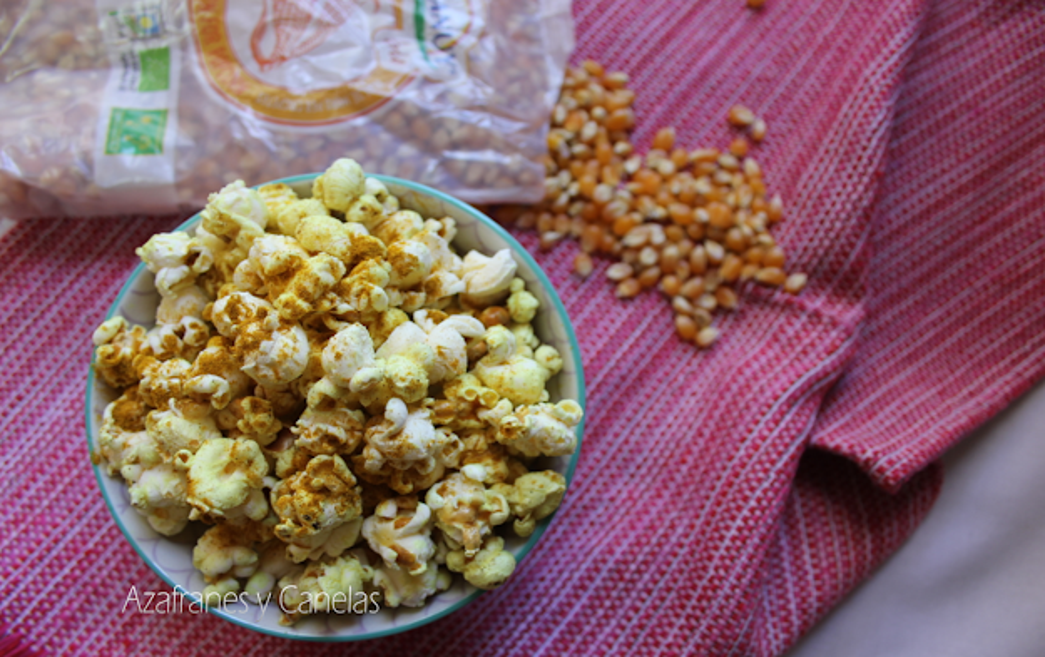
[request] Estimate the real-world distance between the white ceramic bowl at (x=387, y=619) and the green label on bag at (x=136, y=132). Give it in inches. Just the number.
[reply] 7.6
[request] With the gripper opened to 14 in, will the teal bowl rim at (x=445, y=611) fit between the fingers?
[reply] Yes
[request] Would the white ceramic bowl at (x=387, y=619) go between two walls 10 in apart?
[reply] Yes
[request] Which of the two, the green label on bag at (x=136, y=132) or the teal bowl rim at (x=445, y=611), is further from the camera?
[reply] green label on bag
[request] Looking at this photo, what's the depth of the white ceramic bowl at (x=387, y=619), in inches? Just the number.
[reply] 11.2
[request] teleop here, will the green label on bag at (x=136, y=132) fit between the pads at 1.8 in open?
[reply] Yes
